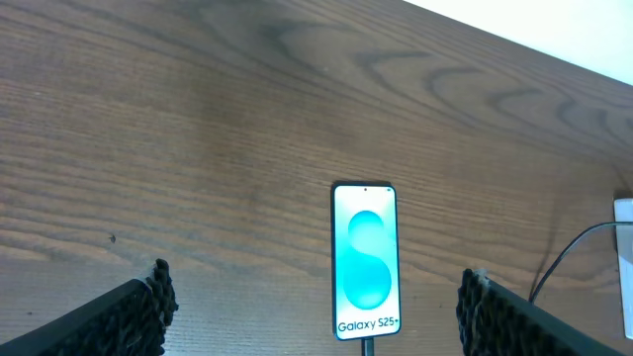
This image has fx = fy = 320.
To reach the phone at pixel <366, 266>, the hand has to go right.
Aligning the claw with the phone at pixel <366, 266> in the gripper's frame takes 5 centimetres right and 16 centimetres down.
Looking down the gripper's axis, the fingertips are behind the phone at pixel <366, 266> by 19 centimetres.
